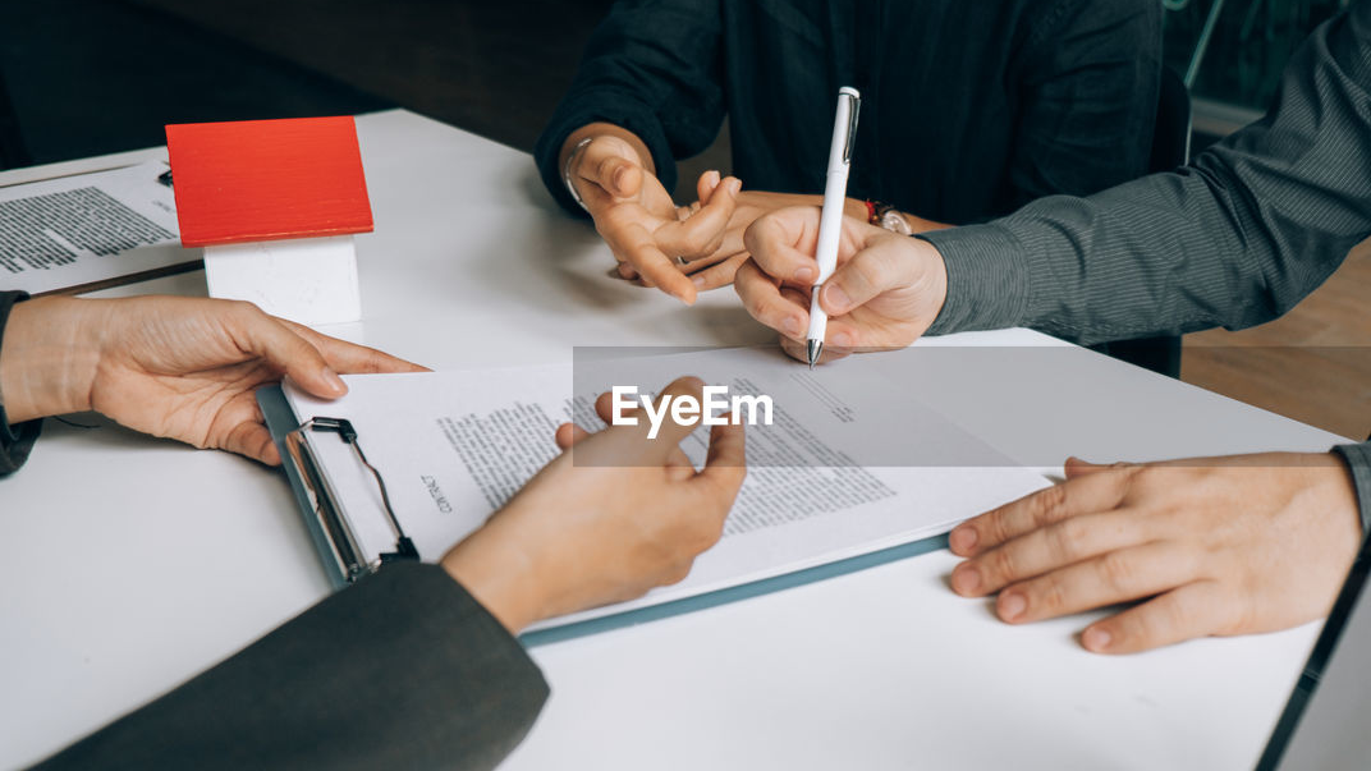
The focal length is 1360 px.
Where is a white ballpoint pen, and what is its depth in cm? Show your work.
Location: (830, 214)
Edges: (811, 367), (849, 88)
Size in pixels = sqrt((849 - 811)**2 + (367 - 88)**2) = 282 px
True size ~ 13.1 cm
Depth = focal length * true size / size in pixels = 1360 * 13.1 / 282 = 63.2 cm
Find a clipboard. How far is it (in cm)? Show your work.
Location: (358, 560)
Edges: (290, 486), (943, 546)
Size in pixels = sqrt((943 - 290)**2 + (546 - 486)**2) = 656 px
True size ~ 24.9 cm
Depth = focal length * true size / size in pixels = 1360 * 24.9 / 656 = 51.6 cm
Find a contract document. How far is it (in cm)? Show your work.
Location: (509, 421)
Edges: (280, 448), (1040, 480)
Size in pixels = sqrt((1040 - 280)**2 + (480 - 448)**2) = 761 px
True size ~ 31.0 cm
Depth = focal length * true size / size in pixels = 1360 * 31.0 / 761 = 55.4 cm
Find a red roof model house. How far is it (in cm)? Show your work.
Location: (275, 211)
Edges: (206, 123), (357, 320)
Size in pixels = sqrt((357 - 206)**2 + (320 - 123)**2) = 248 px
True size ~ 12.5 cm
Depth = focal length * true size / size in pixels = 1360 * 12.5 / 248 = 68.5 cm
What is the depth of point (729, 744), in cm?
44.8
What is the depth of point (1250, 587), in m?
0.503
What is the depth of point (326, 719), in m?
0.407
